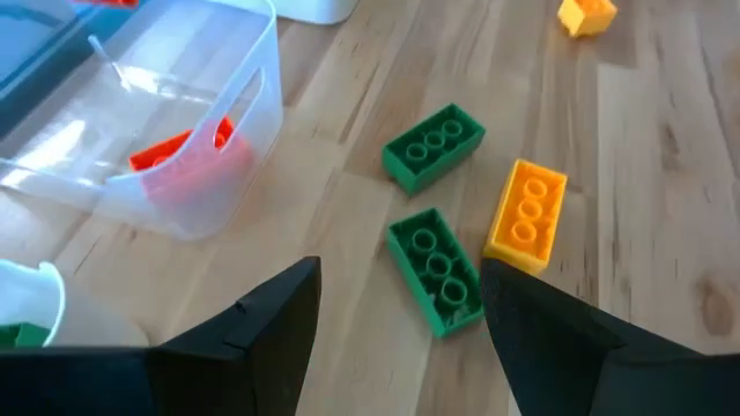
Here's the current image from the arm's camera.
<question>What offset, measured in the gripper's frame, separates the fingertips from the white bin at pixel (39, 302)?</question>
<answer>0.190 m to the left, 0.059 m down, 0.074 m forward</answer>
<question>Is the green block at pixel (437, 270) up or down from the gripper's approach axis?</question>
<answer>down</answer>
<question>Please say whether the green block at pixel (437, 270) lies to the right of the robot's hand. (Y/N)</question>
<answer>Y</answer>
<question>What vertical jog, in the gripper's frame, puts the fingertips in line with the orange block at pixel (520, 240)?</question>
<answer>0.031 m down</answer>
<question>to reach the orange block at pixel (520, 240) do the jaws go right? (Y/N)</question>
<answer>Y</answer>
